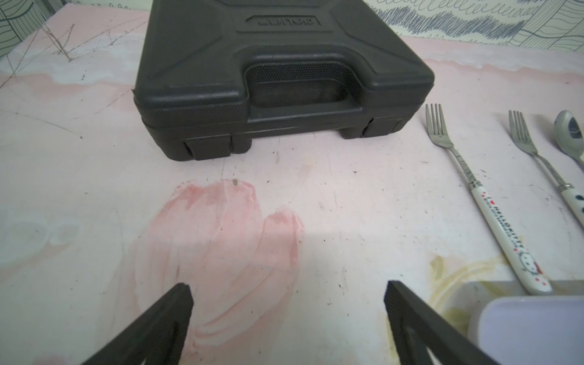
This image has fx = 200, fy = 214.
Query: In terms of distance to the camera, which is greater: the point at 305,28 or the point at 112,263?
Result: point at 305,28
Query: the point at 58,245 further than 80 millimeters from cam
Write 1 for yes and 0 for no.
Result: 1
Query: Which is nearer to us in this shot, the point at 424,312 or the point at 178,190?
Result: point at 424,312
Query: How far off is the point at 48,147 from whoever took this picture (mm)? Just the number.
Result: 172
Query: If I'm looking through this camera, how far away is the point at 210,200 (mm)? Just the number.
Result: 162
